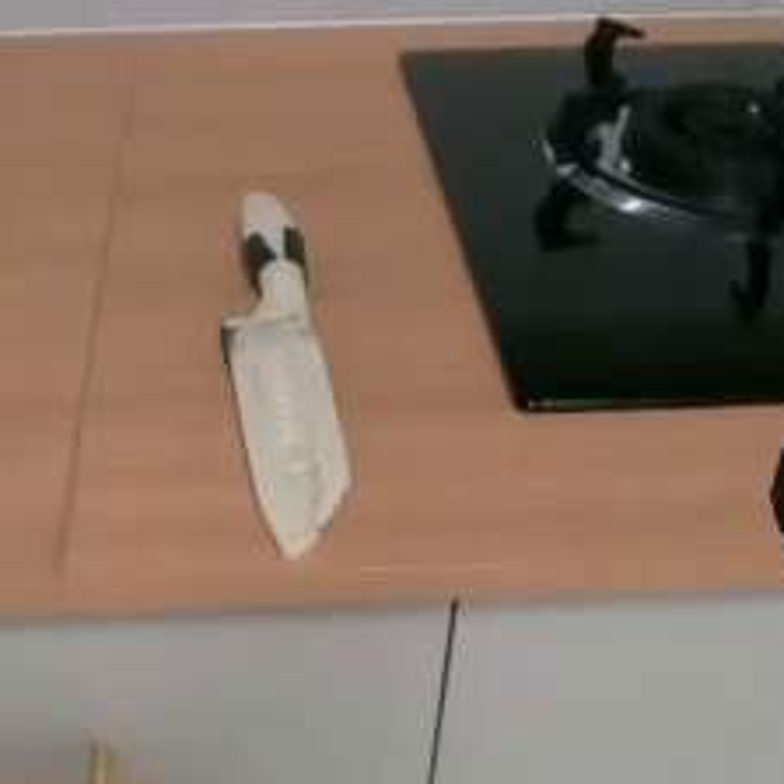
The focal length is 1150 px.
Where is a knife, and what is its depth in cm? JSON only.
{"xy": [281, 421], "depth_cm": 46.8}
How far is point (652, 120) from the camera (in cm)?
66.3
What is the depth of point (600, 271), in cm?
56.7
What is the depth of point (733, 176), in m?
0.622
